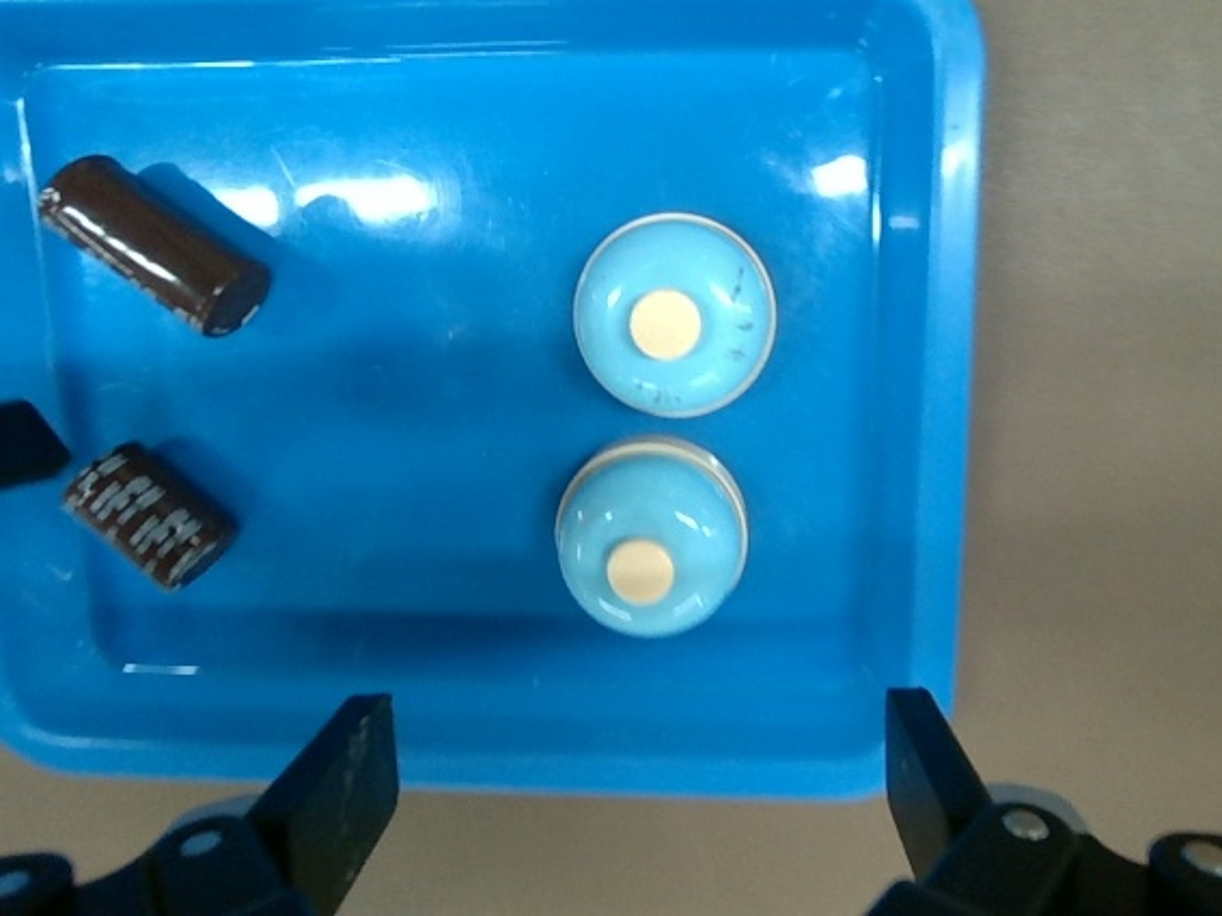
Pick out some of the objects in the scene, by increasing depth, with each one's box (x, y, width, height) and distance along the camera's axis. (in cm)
1. light blue round lid: [573, 213, 203, 205]; 23.3 cm
2. light blue round lid: [556, 438, 192, 198]; 25.0 cm
3. dark brown cylinder: [39, 155, 230, 181]; 25.1 cm
4. black plastic part: [0, 401, 71, 86]; 27.1 cm
5. dark brown cylinder: [65, 442, 170, 149]; 27.3 cm

